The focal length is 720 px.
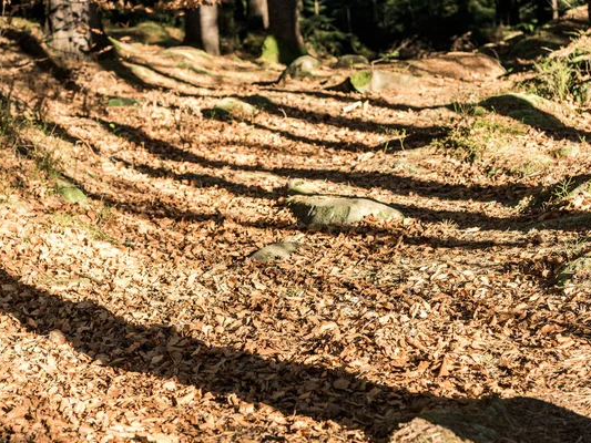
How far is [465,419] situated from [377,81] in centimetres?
1111

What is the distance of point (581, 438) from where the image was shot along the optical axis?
176 inches

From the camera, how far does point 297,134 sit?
12.9 m

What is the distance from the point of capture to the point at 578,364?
5.39m

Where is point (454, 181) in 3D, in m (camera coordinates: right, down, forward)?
(2.26, -0.58, 10.23)

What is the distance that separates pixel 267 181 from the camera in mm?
10947

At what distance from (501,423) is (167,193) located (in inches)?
275

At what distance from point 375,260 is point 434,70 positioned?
960cm

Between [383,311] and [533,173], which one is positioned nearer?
[383,311]

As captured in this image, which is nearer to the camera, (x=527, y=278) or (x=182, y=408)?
(x=182, y=408)

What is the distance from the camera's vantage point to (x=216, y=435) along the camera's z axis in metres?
5.04

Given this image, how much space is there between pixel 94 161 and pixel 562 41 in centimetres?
1110

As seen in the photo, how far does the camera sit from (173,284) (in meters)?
7.79

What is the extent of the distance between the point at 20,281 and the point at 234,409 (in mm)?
3255

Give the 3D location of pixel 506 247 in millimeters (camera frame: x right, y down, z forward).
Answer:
(2238, 277, 7643)

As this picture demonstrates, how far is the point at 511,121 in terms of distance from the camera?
11420mm

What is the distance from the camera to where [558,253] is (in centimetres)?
713

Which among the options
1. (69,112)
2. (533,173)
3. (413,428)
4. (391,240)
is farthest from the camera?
(69,112)

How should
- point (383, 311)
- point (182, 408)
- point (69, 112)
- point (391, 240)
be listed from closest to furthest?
1. point (182, 408)
2. point (383, 311)
3. point (391, 240)
4. point (69, 112)

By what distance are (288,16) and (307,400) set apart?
15.6m

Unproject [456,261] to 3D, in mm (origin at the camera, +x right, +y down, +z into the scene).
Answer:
(1674, 422, 7483)

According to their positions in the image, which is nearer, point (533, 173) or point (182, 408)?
point (182, 408)

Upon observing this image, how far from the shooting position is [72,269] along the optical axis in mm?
7930
